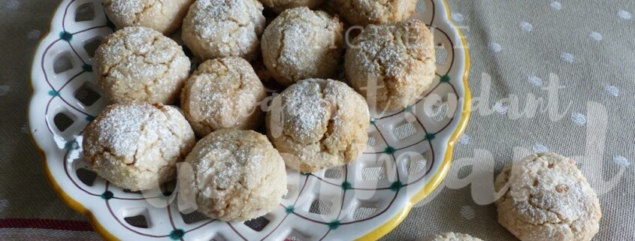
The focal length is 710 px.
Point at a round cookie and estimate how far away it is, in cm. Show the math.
Pixel: (137, 145)
Opposite edges: (84, 151), (192, 137)
Size in the image = √((192 − 84)² + (151 − 137)²) = 109 px
Physical size ≈ 4.4 cm
Depth = focal length × physical size ÷ size in the image = 710 × 4.4 ÷ 109 = 28.7 cm
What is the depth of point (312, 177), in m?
0.302
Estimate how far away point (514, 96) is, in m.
0.380
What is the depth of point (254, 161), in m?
0.281
